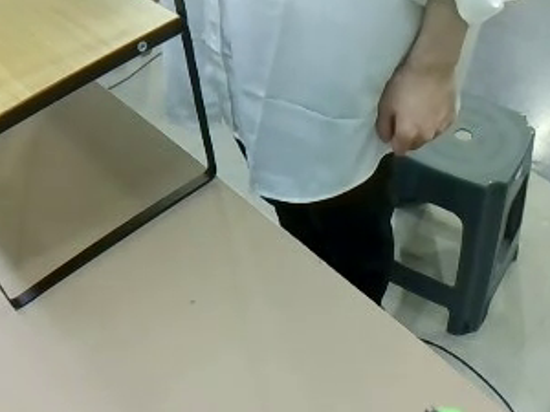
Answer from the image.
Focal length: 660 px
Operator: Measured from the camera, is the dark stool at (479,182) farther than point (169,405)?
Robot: yes
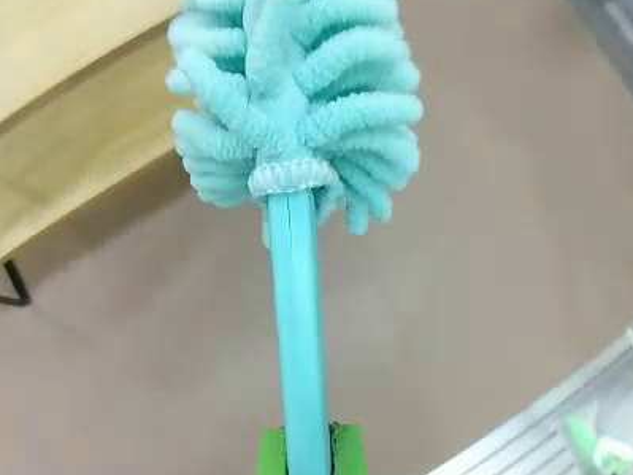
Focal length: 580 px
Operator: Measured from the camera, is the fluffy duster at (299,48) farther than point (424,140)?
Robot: no
